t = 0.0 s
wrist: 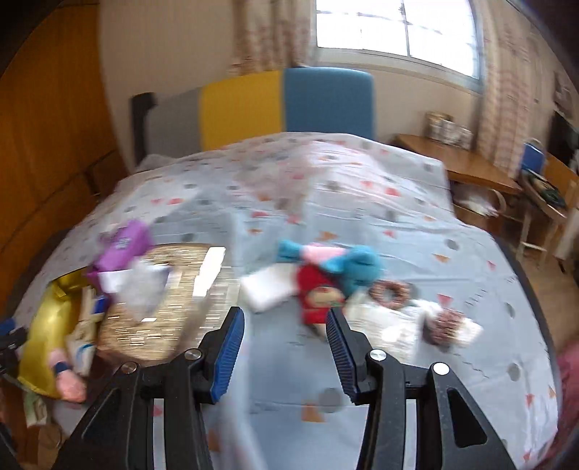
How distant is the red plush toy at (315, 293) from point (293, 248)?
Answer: 7.3 centimetres
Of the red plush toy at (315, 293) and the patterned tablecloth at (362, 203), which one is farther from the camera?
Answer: the patterned tablecloth
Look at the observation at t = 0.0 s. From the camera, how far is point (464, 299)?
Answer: 26.3 centimetres
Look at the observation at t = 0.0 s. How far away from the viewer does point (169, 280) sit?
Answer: 21.0 centimetres
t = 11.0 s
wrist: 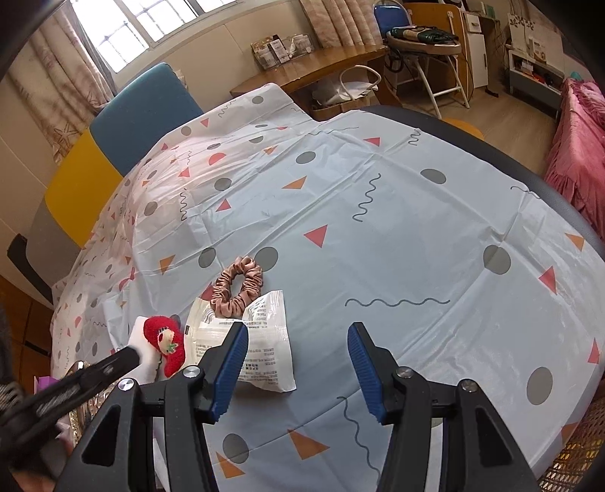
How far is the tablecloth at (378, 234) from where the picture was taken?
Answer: 21.3 centimetres
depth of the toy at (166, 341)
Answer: 20.7 centimetres
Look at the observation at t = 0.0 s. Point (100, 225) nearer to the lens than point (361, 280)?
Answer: no
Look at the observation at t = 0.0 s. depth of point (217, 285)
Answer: 23.2 centimetres
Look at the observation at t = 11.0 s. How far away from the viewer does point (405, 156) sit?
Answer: 24.7 centimetres
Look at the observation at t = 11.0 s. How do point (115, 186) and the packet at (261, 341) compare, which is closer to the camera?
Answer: the packet at (261, 341)
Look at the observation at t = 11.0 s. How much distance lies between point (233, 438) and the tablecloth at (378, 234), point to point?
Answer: 23.7 centimetres
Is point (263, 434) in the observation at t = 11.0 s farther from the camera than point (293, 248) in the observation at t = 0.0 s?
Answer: no
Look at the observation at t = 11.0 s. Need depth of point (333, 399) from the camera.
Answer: 15.6 centimetres
